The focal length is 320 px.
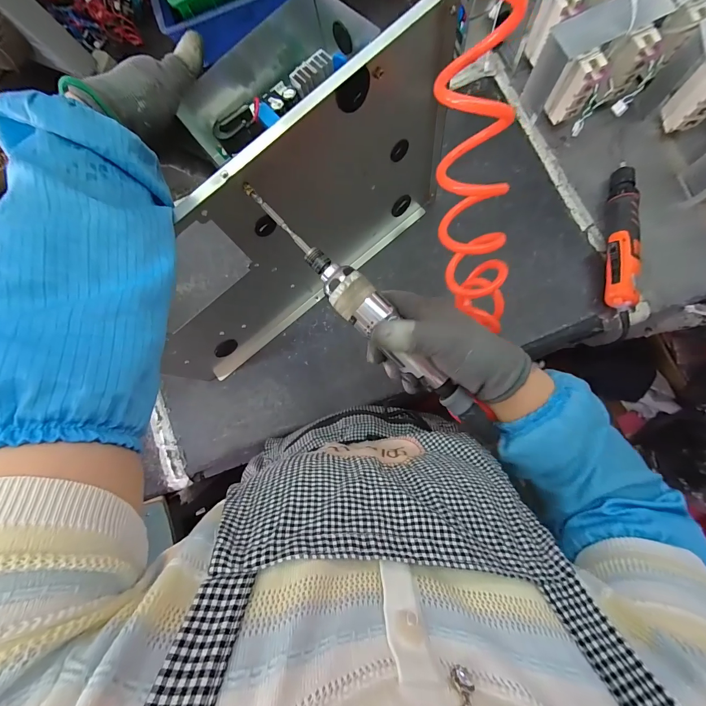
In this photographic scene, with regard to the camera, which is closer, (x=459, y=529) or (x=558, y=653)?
(x=558, y=653)

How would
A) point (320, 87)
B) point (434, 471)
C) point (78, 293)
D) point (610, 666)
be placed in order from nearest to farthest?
point (610, 666) → point (78, 293) → point (434, 471) → point (320, 87)

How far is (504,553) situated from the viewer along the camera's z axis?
205 mm

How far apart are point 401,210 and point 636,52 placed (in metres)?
0.430

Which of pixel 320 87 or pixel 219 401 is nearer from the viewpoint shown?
pixel 320 87

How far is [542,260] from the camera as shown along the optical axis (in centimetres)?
55.6

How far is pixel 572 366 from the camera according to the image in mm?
922

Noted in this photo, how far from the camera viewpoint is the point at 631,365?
33.19 inches

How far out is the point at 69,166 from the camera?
23.5 centimetres

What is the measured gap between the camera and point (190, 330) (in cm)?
57.1

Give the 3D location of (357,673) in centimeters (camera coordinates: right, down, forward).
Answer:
(0.2, 14.0, 14.0)

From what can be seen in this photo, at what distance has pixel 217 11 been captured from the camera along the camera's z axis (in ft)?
2.076

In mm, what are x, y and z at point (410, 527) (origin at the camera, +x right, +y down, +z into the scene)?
(37, 111, 205)

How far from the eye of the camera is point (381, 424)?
0.413 metres

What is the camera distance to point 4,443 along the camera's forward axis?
0.153m

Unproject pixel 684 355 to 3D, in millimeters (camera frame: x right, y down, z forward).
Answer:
(854, 7, 827)

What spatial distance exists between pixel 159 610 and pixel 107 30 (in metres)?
1.144

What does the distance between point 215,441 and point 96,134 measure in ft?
1.490

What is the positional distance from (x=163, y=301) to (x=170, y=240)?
0.058 metres

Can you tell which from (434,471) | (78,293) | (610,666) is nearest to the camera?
(610,666)

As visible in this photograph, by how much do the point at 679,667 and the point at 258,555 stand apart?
9.10 inches

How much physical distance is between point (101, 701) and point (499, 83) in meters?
0.901

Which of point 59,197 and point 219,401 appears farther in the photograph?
point 219,401
